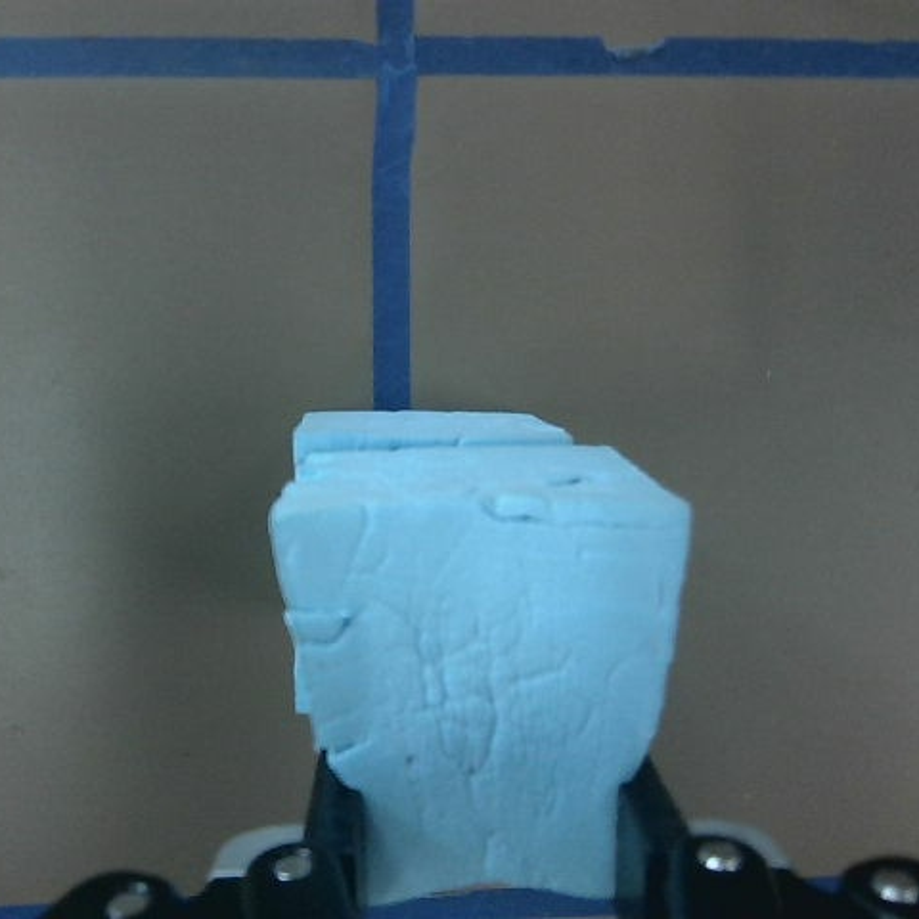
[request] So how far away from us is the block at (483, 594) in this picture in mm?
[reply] 136 mm.
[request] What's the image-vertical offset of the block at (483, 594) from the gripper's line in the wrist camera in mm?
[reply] Up 40 mm.
